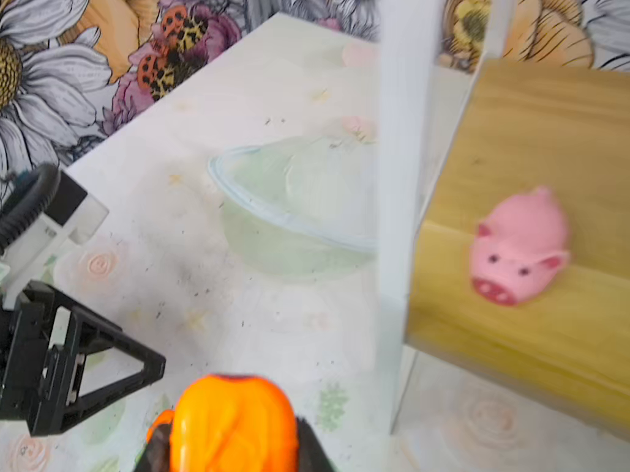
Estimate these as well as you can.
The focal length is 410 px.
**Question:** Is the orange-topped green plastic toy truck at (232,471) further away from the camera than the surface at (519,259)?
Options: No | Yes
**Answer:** No

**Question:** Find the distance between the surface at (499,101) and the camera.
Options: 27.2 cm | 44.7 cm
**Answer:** 27.2 cm

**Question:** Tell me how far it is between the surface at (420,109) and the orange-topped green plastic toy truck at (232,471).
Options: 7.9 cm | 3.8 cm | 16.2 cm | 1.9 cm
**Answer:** 7.9 cm

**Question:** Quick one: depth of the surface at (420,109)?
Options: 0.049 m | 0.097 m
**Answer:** 0.097 m

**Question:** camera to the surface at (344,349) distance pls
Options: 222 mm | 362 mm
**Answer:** 362 mm

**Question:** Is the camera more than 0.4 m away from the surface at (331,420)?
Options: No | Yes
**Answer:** No

